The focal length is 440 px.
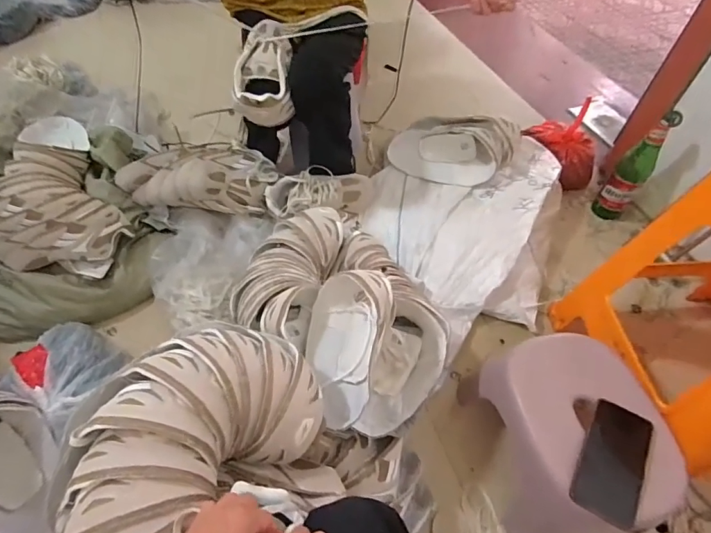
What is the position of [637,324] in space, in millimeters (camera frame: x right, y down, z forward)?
(618, 128, 1046)

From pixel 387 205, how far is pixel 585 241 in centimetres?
48.2

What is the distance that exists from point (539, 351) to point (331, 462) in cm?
38.0

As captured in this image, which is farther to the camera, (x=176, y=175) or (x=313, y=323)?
(x=176, y=175)

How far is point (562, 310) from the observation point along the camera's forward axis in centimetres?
100.1

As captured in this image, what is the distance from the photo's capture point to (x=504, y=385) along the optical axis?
0.747 meters

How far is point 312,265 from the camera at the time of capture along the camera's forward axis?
875 mm

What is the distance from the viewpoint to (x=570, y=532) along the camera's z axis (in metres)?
0.781

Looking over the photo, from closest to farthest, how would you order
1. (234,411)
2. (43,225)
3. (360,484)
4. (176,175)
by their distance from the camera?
(234,411) → (360,484) → (43,225) → (176,175)

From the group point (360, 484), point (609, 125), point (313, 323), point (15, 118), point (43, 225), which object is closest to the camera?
point (360, 484)

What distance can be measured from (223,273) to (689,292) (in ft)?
3.465

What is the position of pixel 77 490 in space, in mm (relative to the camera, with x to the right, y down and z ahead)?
(-290, 233, 437)

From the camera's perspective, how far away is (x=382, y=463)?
703 mm

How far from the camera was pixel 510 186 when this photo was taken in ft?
3.628

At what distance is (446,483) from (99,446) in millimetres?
568

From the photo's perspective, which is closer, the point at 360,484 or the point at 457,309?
the point at 360,484

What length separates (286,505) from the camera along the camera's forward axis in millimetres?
492

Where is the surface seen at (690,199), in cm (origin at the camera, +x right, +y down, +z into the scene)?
(48.4, -10.0, 69.3)

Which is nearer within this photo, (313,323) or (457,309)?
(313,323)

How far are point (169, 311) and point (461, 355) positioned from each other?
62.9 cm

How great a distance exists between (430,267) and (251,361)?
54.5 cm

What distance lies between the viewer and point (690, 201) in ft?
2.264

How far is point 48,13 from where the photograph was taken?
190.9cm
